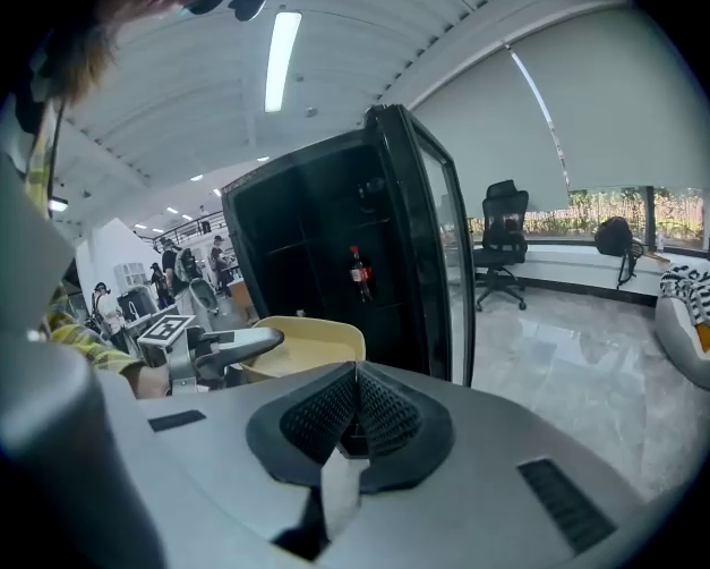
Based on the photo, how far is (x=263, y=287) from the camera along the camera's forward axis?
1.155ft

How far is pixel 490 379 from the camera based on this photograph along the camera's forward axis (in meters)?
0.662

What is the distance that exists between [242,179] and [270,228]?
11.4cm

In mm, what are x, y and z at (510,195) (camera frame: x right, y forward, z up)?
(1368, 1090, 783)

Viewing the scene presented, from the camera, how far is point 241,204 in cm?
29.6

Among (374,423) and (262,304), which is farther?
(262,304)

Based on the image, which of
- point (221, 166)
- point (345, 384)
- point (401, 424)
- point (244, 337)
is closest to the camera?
point (401, 424)

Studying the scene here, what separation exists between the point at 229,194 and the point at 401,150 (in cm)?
33.1

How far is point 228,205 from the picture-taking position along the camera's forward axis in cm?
28.8

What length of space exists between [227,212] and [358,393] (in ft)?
1.290

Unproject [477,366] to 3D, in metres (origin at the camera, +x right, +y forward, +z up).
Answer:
(0.664, 0.767, -0.453)

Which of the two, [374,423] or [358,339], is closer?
[374,423]

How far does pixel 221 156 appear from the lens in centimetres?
183.7

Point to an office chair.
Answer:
(501,251)

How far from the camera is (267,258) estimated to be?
35.9cm

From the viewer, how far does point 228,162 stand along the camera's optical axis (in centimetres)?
192.1

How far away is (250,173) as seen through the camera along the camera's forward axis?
0.261m

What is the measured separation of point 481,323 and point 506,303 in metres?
0.384
